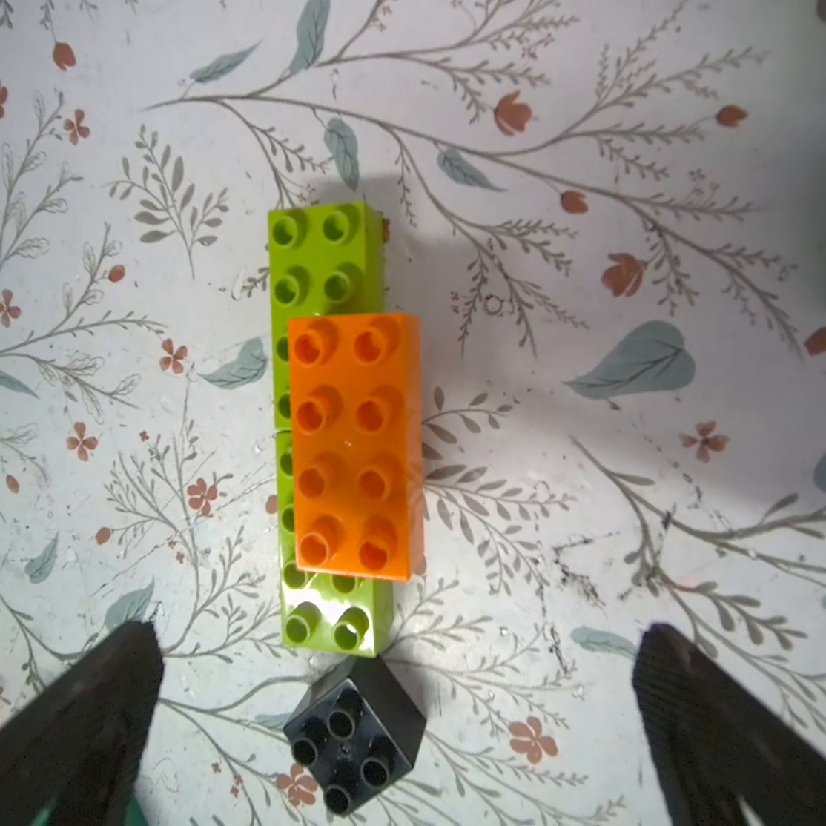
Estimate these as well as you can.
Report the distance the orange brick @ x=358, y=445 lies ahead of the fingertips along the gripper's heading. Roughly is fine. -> Approx. 4 centimetres
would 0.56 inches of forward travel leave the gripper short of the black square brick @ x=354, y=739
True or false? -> True
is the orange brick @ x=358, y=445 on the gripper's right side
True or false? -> False
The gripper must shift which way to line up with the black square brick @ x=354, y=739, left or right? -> Left
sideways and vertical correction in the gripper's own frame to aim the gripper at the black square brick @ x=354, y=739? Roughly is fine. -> Left by 1 centimetre; down by 8 centimetres
